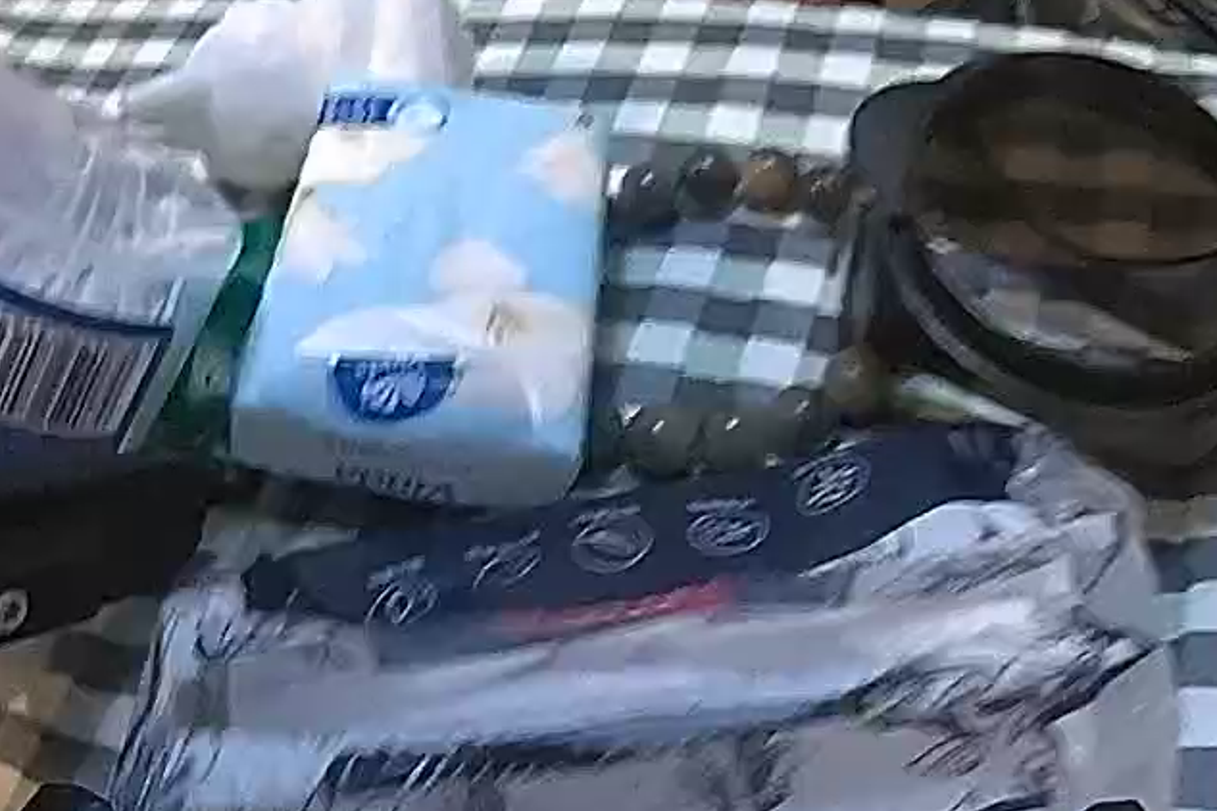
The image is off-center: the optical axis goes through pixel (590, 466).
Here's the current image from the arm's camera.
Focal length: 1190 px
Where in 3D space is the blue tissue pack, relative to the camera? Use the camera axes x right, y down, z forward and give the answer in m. (-0.025, -0.016, 0.167)
